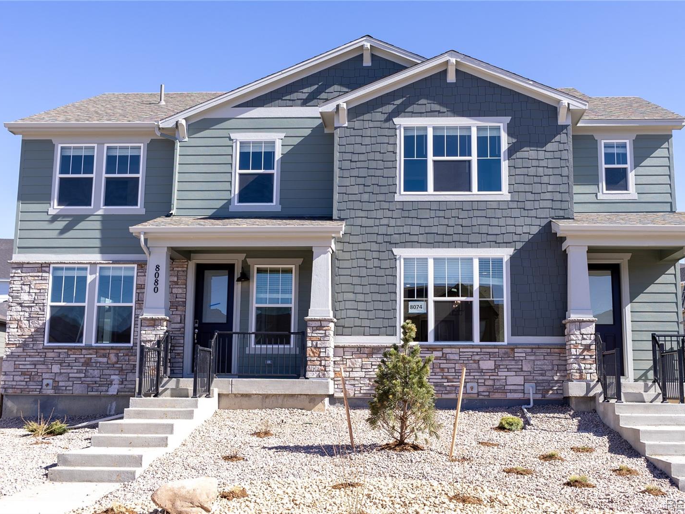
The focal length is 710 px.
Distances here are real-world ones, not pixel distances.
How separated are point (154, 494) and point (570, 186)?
9.26m

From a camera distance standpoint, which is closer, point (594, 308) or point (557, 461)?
point (557, 461)

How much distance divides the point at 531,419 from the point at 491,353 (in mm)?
1619

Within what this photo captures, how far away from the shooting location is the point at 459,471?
822cm

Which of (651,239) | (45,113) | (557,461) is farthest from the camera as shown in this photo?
(45,113)

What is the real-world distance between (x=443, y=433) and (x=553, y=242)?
4.42m

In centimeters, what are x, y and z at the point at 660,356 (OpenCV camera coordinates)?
(513, 160, 1132)

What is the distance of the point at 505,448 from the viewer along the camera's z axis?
9478 millimetres

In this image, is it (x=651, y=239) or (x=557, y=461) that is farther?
(x=651, y=239)

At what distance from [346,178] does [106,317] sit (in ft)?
18.5

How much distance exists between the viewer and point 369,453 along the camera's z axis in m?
9.03

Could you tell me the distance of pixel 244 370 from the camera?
13.7 metres

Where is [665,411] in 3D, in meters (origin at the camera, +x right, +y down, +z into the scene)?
(4.92, 2.36, 10.70)

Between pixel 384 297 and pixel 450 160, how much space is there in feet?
9.42

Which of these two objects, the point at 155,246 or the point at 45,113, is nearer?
the point at 155,246

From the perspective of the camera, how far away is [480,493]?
24.5 feet

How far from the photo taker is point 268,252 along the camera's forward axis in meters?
14.0

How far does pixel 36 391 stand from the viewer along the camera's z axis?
14.1m

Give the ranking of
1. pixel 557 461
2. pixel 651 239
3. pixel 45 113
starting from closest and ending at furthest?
pixel 557 461, pixel 651 239, pixel 45 113

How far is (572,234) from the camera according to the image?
488 inches

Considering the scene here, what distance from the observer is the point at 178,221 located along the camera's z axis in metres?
13.5

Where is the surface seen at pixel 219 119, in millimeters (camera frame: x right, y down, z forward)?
(-2508, -2801, 14526)

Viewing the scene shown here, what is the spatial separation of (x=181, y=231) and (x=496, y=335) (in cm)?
596
